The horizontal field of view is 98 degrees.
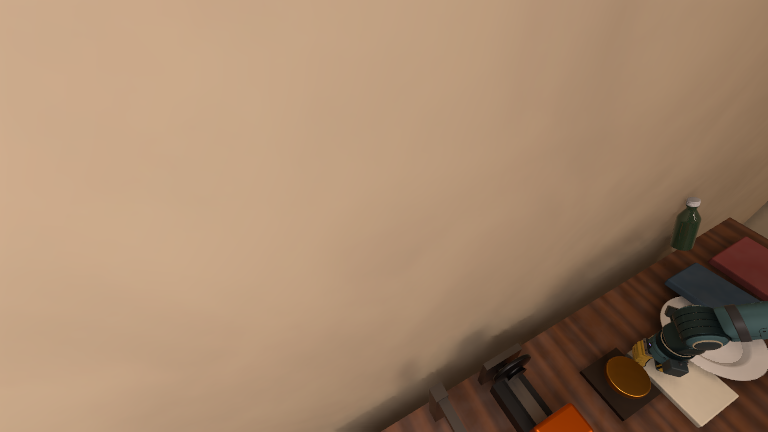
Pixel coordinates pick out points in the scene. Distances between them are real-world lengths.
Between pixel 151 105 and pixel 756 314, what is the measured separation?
3.039 ft

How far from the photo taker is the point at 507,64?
33.1cm

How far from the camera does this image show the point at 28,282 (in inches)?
9.98

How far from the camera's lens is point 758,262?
0.95m

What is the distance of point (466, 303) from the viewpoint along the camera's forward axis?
2.310 ft

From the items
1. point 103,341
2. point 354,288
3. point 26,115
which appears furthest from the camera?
point 354,288

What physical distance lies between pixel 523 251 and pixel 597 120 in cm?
28.1

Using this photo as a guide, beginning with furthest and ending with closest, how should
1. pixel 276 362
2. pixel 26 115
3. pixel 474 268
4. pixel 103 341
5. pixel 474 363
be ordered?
pixel 474 363
pixel 474 268
pixel 276 362
pixel 103 341
pixel 26 115

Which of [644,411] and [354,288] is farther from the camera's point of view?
[644,411]

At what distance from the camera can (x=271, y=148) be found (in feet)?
0.90

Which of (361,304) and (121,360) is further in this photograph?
(361,304)

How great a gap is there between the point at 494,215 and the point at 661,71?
0.989 feet

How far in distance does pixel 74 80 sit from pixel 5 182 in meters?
0.08

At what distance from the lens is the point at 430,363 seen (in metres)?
0.86

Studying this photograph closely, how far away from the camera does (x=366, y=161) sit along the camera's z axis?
32.9 centimetres

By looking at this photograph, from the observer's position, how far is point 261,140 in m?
0.27

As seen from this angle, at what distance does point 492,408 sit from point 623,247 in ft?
2.03

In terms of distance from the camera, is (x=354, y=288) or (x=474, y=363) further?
(x=474, y=363)

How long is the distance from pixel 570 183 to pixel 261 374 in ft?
1.92

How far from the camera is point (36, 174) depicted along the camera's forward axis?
0.21m

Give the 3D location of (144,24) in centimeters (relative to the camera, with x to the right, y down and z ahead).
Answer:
(-13.6, -10.9, 18.9)

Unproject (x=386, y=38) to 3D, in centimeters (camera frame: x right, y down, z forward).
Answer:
(0.2, -13.7, 25.8)

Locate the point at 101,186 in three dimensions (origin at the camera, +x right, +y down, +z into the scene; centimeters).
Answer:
(-19.8, -2.1, 23.4)
